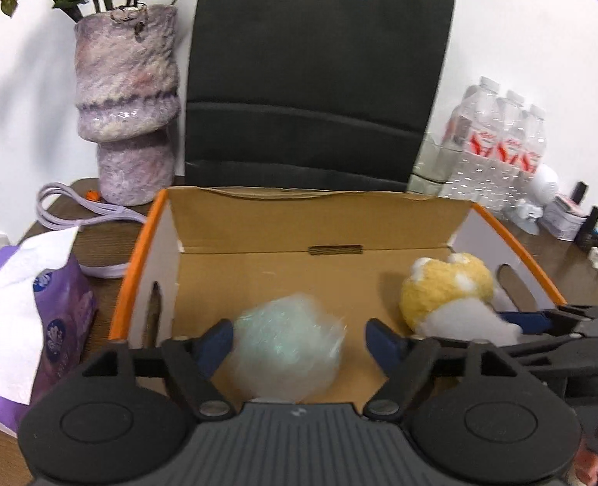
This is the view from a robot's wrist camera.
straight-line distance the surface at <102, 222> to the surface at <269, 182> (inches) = 8.2
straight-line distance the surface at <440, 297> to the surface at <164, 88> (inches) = 13.2
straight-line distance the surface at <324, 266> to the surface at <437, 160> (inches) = 10.9
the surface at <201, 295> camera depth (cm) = 23.2
